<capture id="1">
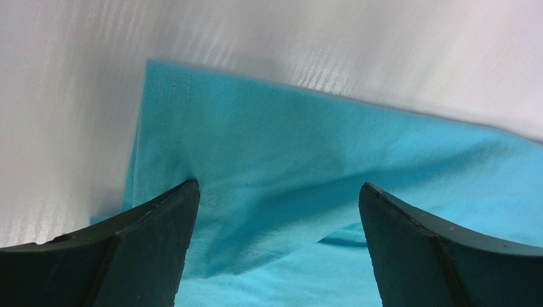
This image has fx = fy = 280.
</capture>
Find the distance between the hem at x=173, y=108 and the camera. 13.3 cm.
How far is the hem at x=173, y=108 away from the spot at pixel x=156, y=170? 3.5 cm.
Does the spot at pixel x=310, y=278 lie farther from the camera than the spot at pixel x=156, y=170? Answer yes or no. Yes.
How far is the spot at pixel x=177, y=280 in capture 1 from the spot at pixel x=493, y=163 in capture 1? 21.9 cm.
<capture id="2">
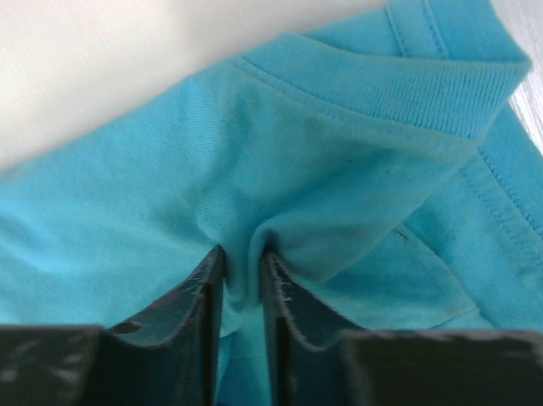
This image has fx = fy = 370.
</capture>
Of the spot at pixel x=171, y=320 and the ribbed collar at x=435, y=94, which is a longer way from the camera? The ribbed collar at x=435, y=94.
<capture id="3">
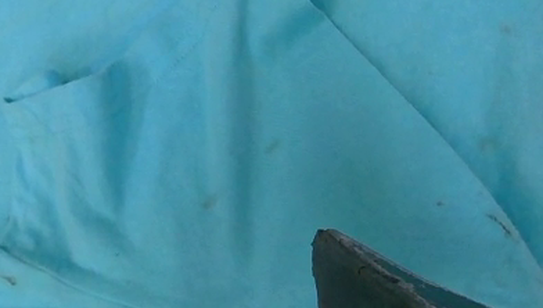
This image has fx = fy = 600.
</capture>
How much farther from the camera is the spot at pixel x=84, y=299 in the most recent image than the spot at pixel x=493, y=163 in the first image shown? 4.7 cm.
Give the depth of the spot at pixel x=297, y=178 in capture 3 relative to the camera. 22.8 cm.
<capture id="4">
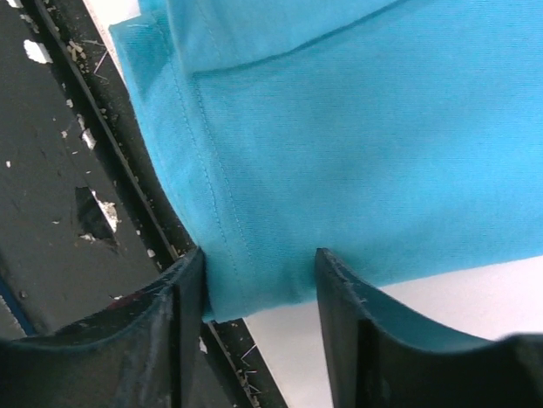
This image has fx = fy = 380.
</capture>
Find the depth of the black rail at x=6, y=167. 14.1 cm.
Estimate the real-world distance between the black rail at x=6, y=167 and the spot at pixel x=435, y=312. 18.0 cm.
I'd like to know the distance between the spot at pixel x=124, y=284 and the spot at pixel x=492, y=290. 15.1 cm.
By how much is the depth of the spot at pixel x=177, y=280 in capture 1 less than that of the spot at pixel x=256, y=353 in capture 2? 4.5 cm.
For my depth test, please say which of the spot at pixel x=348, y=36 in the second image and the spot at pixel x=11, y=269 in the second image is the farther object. The spot at pixel x=11, y=269 in the second image.
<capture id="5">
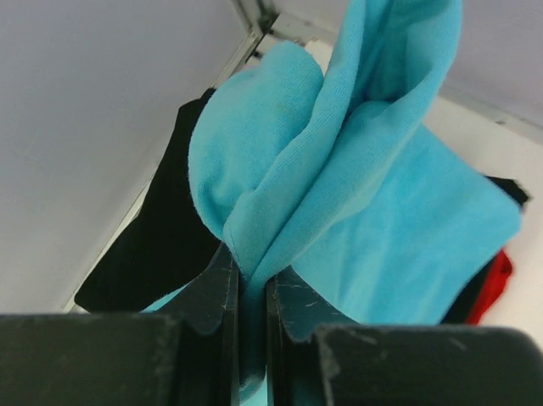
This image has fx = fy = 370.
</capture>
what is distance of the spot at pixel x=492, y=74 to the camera 29.3 cm.
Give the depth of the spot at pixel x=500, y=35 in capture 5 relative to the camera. 25.5 cm.
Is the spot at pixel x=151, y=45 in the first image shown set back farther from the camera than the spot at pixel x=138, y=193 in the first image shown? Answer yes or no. No.
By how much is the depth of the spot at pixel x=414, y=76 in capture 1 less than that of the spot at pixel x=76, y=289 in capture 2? 4.0 cm.
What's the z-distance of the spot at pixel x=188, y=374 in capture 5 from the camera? 4.2 cm.
